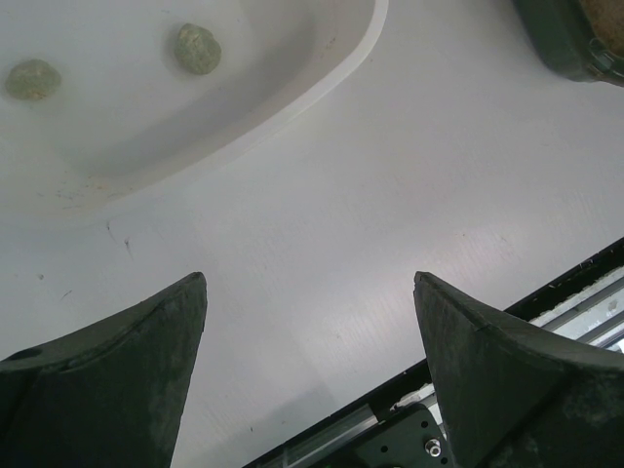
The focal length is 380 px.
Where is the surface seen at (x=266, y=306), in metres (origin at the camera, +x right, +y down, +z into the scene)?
(-0.039, 0.058, 0.304)

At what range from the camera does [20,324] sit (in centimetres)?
27.9

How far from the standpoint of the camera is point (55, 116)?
10.56 inches

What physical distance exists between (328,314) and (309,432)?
104mm

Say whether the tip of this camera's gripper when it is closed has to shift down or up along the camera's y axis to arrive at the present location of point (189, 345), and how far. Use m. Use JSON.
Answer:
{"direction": "down", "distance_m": 0.019}

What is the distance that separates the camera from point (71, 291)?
28.2 cm

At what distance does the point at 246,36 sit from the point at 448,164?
0.19 m

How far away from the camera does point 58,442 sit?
6.6cm

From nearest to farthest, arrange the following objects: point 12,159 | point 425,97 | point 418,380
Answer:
1. point 12,159
2. point 425,97
3. point 418,380

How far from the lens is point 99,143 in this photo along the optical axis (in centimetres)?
27.4

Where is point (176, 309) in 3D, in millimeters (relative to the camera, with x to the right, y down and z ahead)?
(-43, 23, 117)

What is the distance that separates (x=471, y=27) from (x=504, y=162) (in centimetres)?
11.3

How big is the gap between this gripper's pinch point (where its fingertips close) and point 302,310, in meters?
0.17

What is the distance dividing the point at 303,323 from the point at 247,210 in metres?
0.10

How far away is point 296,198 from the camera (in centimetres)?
30.0

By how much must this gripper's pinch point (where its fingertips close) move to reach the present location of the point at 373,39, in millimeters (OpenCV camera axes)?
(37, -133, 73)

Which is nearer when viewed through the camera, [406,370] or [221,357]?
[221,357]

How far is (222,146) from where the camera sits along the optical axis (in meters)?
0.21

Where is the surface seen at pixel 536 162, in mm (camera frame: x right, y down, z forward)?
(192, -63, 326)

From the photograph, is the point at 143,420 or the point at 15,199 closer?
the point at 143,420

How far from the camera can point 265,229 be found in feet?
0.98

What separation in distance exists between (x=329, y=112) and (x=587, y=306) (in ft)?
0.96

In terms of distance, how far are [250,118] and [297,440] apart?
0.27 metres

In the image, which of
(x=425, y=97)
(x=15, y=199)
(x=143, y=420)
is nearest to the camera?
(x=143, y=420)

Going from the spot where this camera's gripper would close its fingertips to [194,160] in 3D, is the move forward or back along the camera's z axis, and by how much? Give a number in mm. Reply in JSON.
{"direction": "forward", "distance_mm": 68}

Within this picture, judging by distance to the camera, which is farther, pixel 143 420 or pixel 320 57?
pixel 320 57

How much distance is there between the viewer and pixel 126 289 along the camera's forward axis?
0.943 ft
